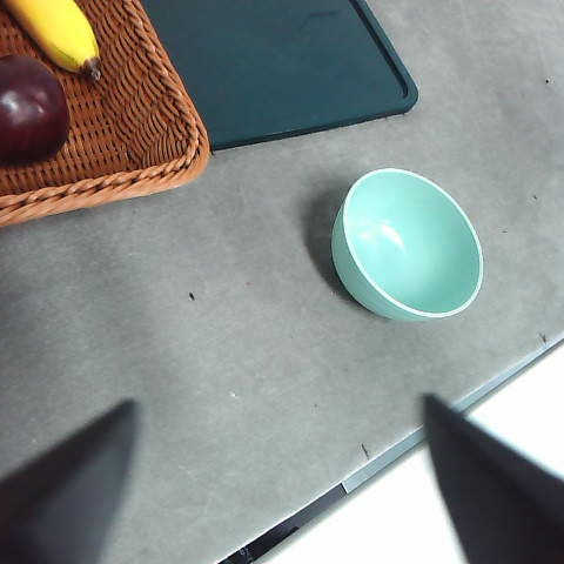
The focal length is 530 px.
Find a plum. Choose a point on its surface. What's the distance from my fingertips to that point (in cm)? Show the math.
Where the fingertips would meet: at (285, 411), depth ≈ 12.3 cm
Plum: at (12, 107), depth ≈ 28.7 cm
Forward = object depth - fingertip depth = 28.7 - 12.3 = 16.4 cm
Right of the fingertips ≈ -14.5 cm
Down from the fingertips ≈ -12.3 cm
Straight-line distance = √(forward² + right² + down²) = √(16.4² + (-14.5)² + (-12.3)²) = 25.1 cm
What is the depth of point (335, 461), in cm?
35.3
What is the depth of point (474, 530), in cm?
9.5
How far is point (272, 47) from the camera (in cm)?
48.2
